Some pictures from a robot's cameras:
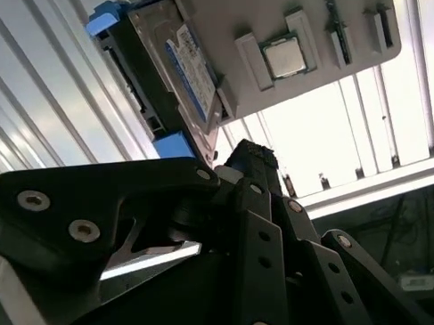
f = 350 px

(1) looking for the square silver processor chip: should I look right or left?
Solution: right
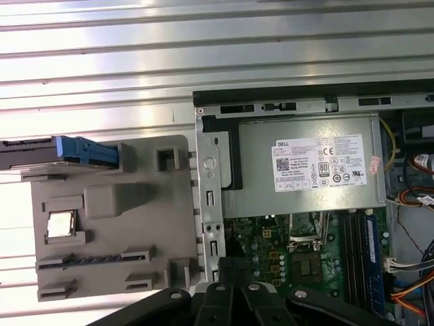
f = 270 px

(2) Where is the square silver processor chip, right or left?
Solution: left
